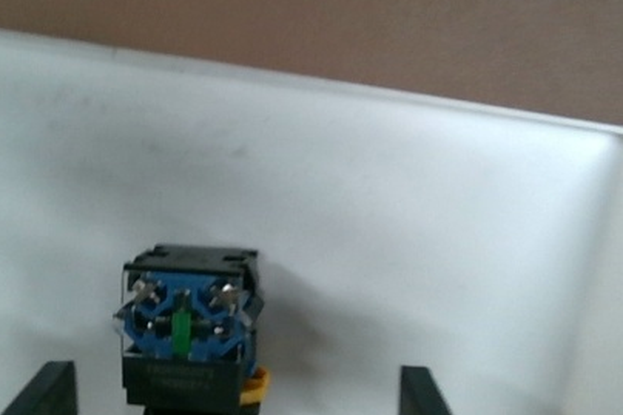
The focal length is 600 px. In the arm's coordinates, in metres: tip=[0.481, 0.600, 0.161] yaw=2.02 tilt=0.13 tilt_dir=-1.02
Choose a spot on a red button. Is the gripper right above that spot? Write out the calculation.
Red button: pixel (188, 332)
Spot straight below the gripper: (242, 381)
Gap right in the image ≈ -0.014 m
Gap up in the image ≈ 0.015 m
Image right, in the arm's axes = (cos(yaw), sin(yaw)) = (cos(2.02), sin(2.02)) = (-0.434, 0.901)
Image up, in the arm's axes = (-sin(yaw), cos(yaw)) = (-0.901, -0.434)
Move = gap right * image right + gap up * image up = -0.014 * (-0.434, 0.901) + 0.015 * (-0.901, -0.434) = (-0.007, -0.019) m
New position = tip + move = (0.481, 0.600) + (-0.007, -0.019) = (0.474, 0.581) m
Length of the move = sqrt((-0.007)^2 + (-0.019)^2) = 0.02025 m
Lined up (within 0.02 m)? 0.02025 >= 0.02, so no
